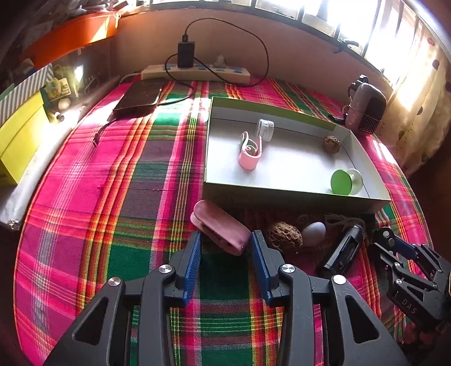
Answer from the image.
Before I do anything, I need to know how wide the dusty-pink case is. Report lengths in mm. 23 mm
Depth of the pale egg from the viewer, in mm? 126 mm
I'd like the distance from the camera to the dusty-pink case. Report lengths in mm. 118 mm
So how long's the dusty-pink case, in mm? 46 mm
